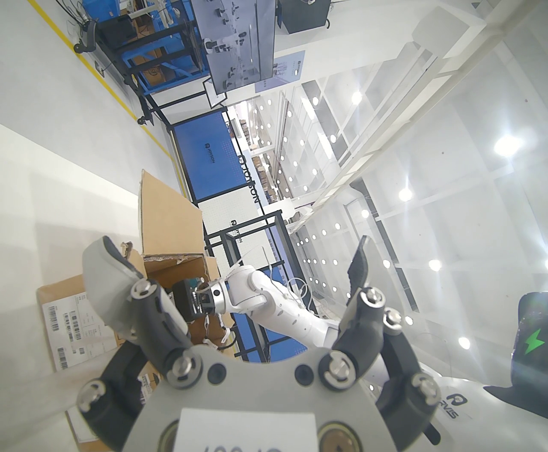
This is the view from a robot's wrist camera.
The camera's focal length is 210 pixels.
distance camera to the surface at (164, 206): 334 millimetres
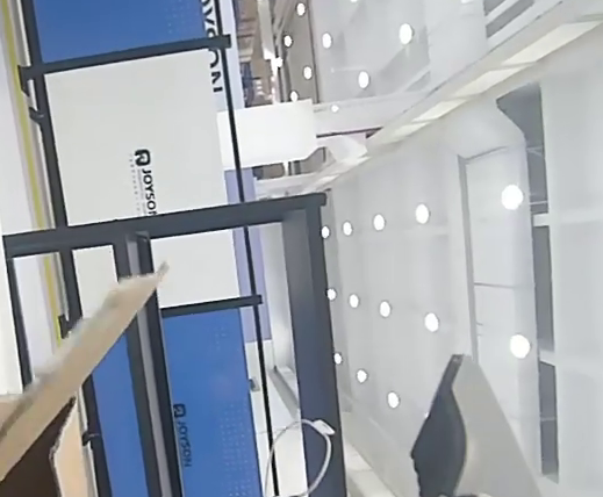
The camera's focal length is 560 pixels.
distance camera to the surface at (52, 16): 3008 millimetres
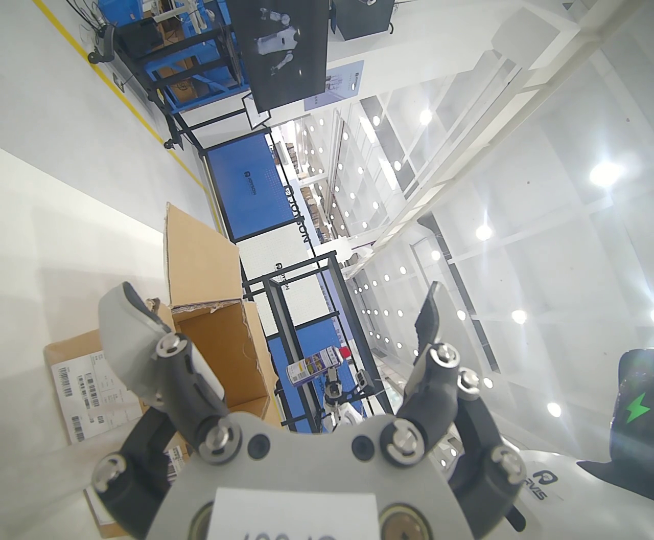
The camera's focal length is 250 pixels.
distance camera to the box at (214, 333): 556 millimetres
